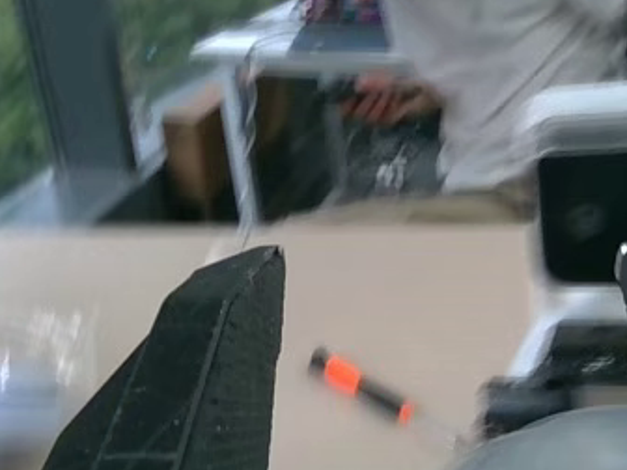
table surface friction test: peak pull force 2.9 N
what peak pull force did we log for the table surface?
The logged peak pull force was 2.9 N.

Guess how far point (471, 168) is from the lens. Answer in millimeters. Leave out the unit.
1191

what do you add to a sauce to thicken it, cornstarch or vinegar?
cornstarch

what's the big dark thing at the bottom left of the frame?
a black gripper finger

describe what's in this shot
A blurry wrist-camera view of a light tabletop with an orange and black screwdriver-like tool on it, a dark gripper finger in front, and a person in a light top in the background.

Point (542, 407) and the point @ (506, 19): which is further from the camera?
point @ (506, 19)

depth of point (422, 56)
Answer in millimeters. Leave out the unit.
1155

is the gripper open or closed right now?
looks open

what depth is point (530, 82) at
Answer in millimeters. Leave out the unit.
1083

